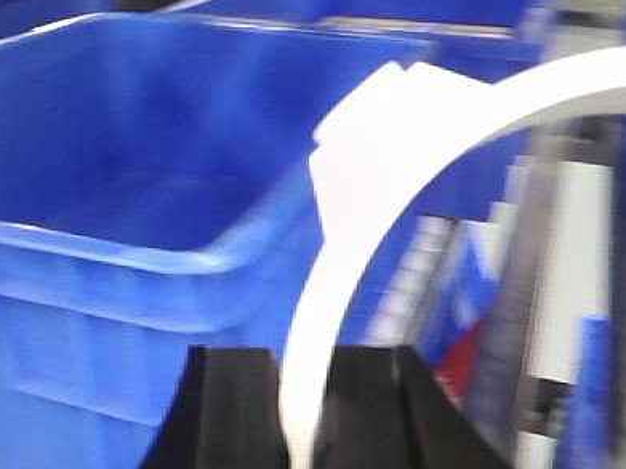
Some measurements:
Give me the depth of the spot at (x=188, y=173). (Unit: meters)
Approximately 0.752 m
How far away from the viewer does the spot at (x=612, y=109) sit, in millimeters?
Approximately 126 mm
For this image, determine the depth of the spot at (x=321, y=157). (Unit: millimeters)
Approximately 151 mm
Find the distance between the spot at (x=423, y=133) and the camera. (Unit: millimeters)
Approximately 126 mm
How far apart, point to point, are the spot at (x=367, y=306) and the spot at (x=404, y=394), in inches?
Approximately 18.7 in
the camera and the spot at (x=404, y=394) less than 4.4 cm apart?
No
